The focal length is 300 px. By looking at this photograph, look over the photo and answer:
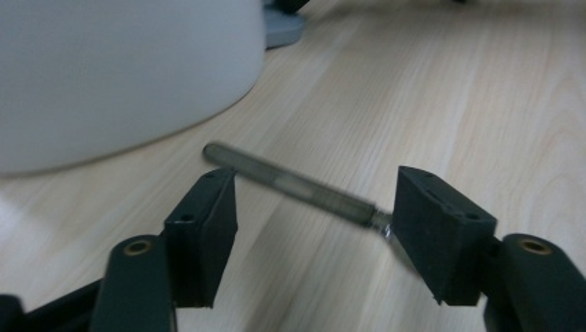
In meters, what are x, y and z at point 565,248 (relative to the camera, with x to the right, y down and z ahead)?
(0.108, 0.032, 0.117)

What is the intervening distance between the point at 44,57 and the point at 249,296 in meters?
0.112

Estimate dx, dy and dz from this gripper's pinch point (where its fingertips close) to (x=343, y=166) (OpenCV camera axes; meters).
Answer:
(0.014, -0.007, 0.030)

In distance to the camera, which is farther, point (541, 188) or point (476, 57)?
point (476, 57)

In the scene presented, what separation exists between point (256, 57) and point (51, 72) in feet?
0.293

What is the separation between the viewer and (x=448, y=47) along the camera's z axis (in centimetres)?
19.6

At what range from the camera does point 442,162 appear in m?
0.143

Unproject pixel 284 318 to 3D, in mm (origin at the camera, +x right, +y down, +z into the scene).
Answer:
(-3, 55, 107)

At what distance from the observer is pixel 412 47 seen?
0.197m

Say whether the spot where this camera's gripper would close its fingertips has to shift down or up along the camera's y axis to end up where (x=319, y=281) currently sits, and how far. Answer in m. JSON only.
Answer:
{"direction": "down", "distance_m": 0.036}

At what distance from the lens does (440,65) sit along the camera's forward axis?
0.185m

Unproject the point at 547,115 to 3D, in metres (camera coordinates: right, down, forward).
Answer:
(0.135, -0.027, 0.158)

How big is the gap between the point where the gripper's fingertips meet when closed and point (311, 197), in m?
0.021

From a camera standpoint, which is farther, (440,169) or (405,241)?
(440,169)

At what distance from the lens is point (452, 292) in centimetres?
7.3

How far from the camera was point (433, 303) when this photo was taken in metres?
0.108

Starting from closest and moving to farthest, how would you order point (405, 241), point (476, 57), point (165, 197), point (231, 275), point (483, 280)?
point (483, 280) → point (405, 241) → point (231, 275) → point (165, 197) → point (476, 57)

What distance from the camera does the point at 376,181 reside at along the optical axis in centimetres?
13.8

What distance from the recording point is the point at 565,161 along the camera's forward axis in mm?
141

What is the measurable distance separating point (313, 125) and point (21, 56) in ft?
0.391

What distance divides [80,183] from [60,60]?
62 millimetres

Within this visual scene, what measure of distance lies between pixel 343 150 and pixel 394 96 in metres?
0.050

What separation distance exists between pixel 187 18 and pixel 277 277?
107mm

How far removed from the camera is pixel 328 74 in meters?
0.184

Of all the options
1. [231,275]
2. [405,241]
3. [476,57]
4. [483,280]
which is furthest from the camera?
[476,57]

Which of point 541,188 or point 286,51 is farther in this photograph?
point 286,51

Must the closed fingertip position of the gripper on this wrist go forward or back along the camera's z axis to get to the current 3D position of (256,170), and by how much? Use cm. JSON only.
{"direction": "forward", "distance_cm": 2.7}
